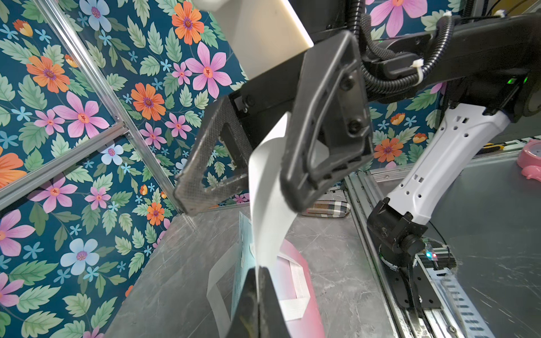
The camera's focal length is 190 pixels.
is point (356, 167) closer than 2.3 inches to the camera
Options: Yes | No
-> No
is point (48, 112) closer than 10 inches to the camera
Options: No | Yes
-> No
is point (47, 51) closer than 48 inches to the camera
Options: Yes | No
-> Yes
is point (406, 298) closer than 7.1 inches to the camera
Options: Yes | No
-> No
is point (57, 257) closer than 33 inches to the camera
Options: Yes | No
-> Yes
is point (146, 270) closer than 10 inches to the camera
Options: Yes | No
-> No
